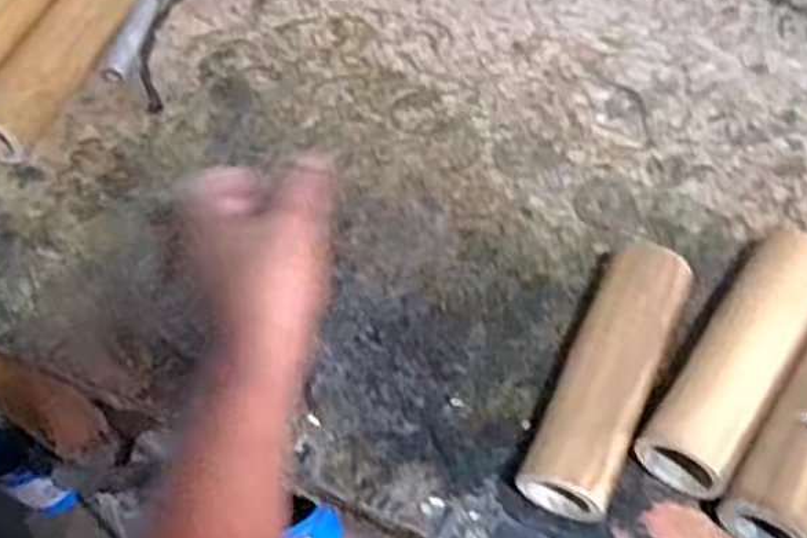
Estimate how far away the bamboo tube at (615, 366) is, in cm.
59.2
